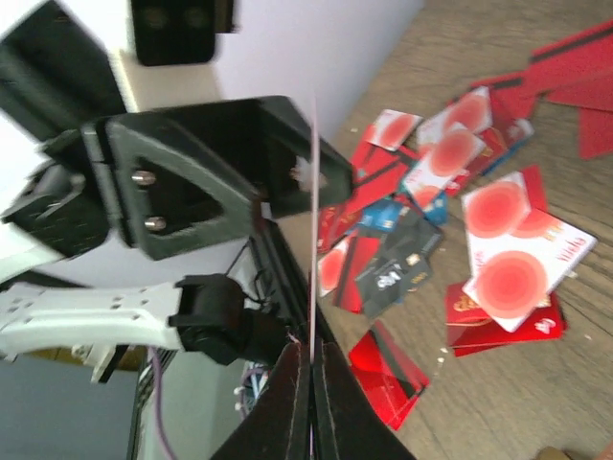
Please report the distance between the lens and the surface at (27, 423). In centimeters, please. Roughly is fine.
Around 292 centimeters.
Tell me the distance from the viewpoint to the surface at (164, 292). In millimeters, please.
Around 411 millimeters.
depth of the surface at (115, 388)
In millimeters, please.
Around 3401 millimeters.
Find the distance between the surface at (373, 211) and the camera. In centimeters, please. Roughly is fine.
Around 45 centimeters.
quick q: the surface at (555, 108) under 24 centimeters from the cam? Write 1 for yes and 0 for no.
0
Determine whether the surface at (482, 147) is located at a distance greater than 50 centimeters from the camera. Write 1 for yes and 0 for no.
0
